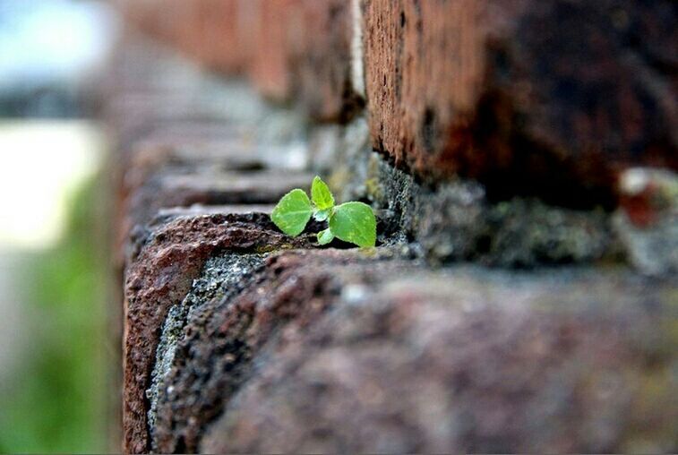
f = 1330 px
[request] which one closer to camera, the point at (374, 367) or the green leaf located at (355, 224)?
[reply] point at (374, 367)
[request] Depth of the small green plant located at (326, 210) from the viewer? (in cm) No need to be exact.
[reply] 33
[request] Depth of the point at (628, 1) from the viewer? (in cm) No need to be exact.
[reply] 25
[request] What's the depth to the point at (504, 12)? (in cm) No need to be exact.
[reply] 25
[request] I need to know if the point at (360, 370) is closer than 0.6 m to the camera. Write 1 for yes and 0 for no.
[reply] 1
